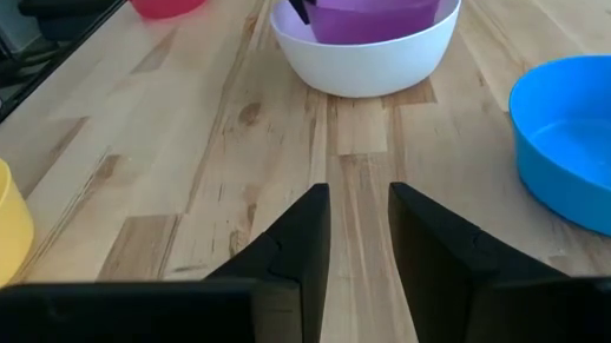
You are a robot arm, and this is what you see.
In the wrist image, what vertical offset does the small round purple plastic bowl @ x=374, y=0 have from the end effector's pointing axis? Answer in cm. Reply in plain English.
To bring the jaws onto the small round purple plastic bowl @ x=374, y=0 vertically in the wrist view, the gripper should travel 4.5 cm up.
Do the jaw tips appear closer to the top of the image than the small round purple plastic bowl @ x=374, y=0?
No.
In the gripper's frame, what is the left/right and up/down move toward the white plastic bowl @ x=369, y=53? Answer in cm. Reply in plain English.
Centering the claw on the white plastic bowl @ x=369, y=53 means moving it 2.4 cm to the right and 1.1 cm up.
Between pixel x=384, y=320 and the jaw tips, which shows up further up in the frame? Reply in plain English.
The jaw tips are further up in the frame.
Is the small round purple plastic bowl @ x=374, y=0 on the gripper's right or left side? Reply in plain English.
Relative to the end effector, the small round purple plastic bowl @ x=374, y=0 falls on the right.
